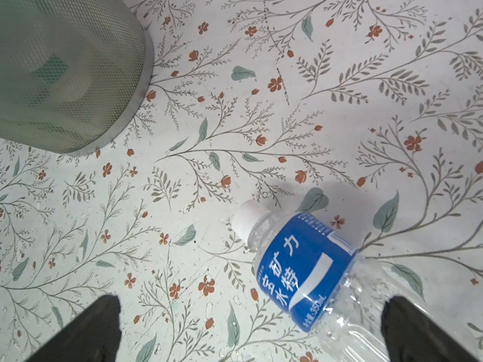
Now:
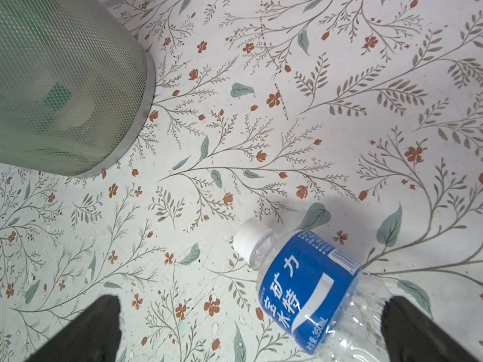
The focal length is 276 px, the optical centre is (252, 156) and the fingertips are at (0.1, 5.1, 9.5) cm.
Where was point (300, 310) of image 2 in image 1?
[298, 289]
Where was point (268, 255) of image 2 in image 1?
[266, 237]
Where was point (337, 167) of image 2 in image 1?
[337, 153]
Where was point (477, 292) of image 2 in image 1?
[468, 277]
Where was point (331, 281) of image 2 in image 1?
[330, 261]
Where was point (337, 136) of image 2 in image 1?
[338, 123]
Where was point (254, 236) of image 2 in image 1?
[252, 217]
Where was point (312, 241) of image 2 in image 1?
[312, 222]
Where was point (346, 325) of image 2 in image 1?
[343, 305]
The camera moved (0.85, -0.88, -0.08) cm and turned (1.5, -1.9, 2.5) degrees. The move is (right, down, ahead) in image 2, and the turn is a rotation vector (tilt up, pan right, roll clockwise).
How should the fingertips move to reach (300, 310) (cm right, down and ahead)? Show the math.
In image 1: (298, 289)
Lens distortion: small
With the camera's turn undone = (298, 289) rotated by (-1.5, 1.9, -2.5) degrees = (314, 297)
Disparity in x = 314 - 300 = 14 px
Pixels from centre = 314 - 252 = 62 px
Depth = (focal length · move right - pixels from centre · move ahead) / disparity = (276 · 0.85 - 62 · (-0.08)) / 14 = (234.6 - (-4.96)) / 14 = 239.56 / 14 = 17.1 cm
Right of the camera ≈ 3.0 cm
Down from the camera ≈ 8.9 cm
From the fingertips = (right, down, depth) - fingertips = (3.0, 8.9, 17.1) - (0.1, 5.1, 9.5) = (2.9, 3.8, 7.6) cm
Between the fingers? no
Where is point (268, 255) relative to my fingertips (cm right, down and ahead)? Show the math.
In image 1: (266, 237)
Lens distortion: small, but non-square pixels can throw off triangulation
Depth ≈ 20.0 cm
Right of the camera ≈ 1.1 cm
Down from the camera ≈ 6.7 cm
From the fingertips = (right, down, depth) - fingertips = (1.1, 6.7, 20.0) - (0.1, 5.1, 9.5) = (1.0, 1.6, 10.5) cm
Between the fingers? no
